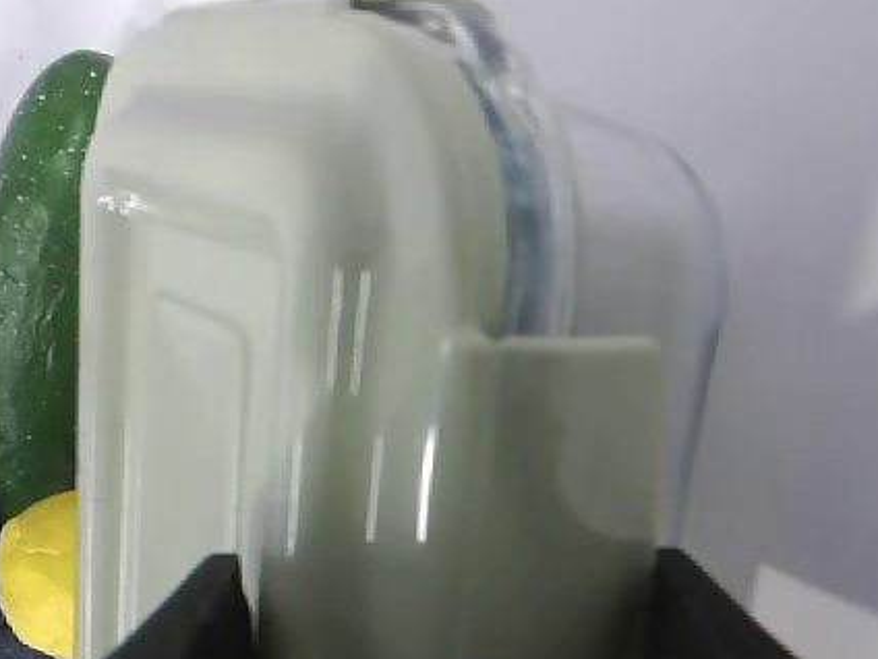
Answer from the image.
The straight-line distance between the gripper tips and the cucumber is 21 cm.
